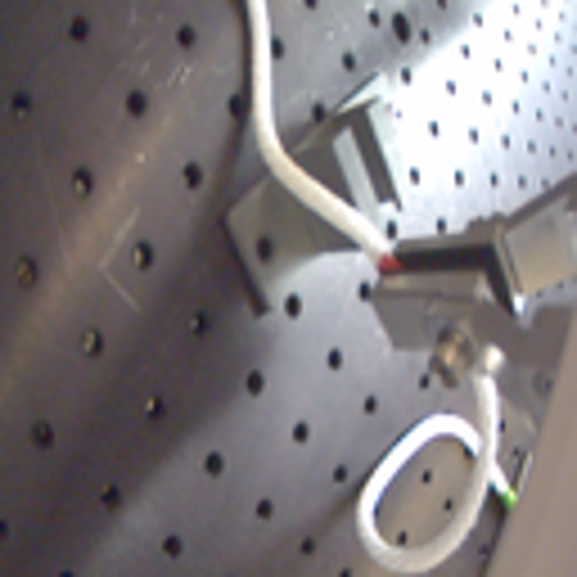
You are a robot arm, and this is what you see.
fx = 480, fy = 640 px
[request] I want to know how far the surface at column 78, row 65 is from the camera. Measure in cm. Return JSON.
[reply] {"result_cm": 12.1}
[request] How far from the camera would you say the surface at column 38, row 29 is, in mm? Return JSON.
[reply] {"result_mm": 114}
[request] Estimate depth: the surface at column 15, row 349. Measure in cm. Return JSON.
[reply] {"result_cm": 11.3}
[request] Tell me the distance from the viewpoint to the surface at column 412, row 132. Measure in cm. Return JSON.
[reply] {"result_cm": 20.2}
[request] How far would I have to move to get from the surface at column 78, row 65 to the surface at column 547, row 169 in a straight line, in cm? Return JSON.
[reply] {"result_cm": 28.7}
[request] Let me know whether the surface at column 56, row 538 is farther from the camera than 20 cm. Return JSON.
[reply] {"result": false}
